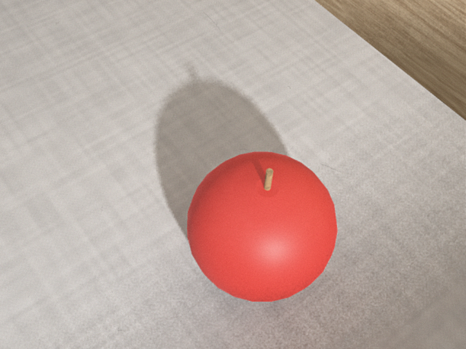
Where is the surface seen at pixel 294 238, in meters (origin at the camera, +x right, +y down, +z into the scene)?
(0.022, 0.023, 0.204)

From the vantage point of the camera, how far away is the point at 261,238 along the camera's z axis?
0.662ft

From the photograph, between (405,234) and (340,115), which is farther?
(340,115)

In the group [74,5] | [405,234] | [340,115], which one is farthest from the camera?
[74,5]

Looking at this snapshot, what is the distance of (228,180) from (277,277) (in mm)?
39

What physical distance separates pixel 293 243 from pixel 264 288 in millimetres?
21

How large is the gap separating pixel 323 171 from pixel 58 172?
5.03 inches

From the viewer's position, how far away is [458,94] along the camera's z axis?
55.5 cm

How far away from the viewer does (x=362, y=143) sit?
0.959 ft

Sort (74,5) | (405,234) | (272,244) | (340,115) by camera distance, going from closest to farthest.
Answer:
1. (272,244)
2. (405,234)
3. (340,115)
4. (74,5)

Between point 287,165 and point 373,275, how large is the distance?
7.0 centimetres

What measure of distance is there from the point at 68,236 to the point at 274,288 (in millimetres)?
100

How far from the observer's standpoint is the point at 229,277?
0.210 meters

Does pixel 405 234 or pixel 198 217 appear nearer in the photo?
pixel 198 217

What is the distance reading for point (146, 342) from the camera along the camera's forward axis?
0.754 ft

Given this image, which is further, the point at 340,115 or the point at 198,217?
the point at 340,115

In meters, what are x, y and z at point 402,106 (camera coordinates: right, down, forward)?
(0.090, -0.036, 0.308)

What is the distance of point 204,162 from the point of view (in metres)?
0.282

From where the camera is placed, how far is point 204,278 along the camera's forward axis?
24.7 cm

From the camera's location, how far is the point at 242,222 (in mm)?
203

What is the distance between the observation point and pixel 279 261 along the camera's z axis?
203 millimetres

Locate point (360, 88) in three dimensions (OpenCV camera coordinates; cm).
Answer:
(6.9, -4.7, 31.5)

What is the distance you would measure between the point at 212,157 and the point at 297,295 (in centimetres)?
8.1
